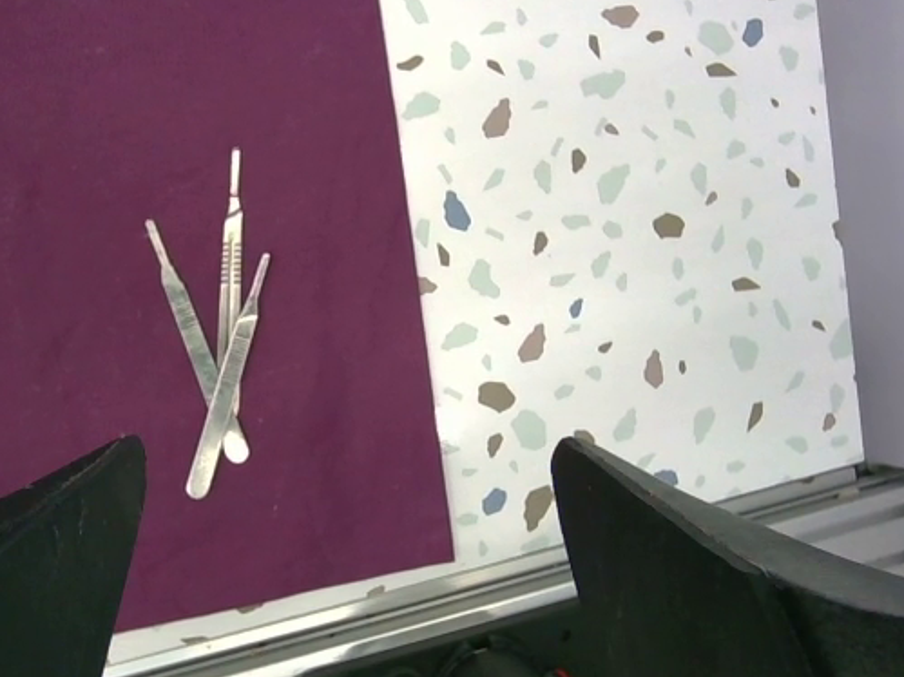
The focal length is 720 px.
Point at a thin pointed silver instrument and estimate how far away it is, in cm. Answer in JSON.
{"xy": [225, 395], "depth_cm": 35.1}
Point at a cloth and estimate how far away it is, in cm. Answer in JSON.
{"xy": [8, 93], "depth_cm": 32.2}
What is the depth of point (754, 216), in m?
0.40
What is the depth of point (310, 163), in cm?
35.1
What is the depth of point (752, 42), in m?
0.39
